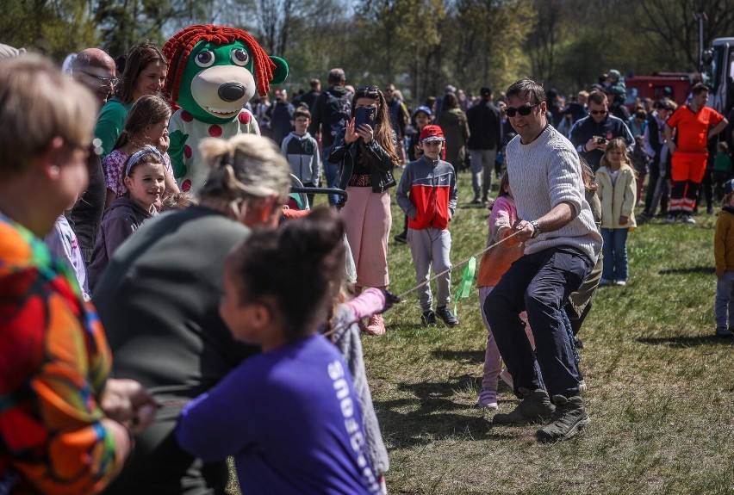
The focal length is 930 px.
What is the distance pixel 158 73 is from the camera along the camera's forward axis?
18.7ft

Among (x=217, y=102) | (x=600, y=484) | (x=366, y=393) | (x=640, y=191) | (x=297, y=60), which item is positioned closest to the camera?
(x=366, y=393)

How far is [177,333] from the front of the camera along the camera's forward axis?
7.40 ft

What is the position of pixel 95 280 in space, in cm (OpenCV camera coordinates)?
(-127, 15, 433)

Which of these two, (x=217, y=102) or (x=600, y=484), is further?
(x=217, y=102)

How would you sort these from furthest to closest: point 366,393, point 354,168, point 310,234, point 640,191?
point 640,191 → point 354,168 → point 366,393 → point 310,234

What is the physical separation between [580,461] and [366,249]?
10.9ft

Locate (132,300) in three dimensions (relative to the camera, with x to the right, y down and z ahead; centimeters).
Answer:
(-57, 13, 226)

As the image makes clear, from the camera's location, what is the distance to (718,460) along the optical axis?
5000 millimetres

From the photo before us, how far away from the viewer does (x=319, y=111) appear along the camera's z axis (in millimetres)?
13945

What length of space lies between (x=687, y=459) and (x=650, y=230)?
368 inches

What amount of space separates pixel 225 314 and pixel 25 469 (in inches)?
23.5

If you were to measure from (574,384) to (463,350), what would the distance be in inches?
83.7

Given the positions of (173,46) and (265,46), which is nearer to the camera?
(173,46)

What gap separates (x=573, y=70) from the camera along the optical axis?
60.3 metres

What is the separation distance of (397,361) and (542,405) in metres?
1.71

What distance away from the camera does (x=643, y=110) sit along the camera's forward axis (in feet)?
59.1

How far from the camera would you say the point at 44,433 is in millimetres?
1650

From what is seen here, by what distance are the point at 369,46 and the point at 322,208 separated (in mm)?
43469

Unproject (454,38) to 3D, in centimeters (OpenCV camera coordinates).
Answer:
(515, -1233, 5472)

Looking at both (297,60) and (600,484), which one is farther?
(297,60)

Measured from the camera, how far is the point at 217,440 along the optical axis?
2109 mm

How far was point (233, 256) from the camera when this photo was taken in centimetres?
210
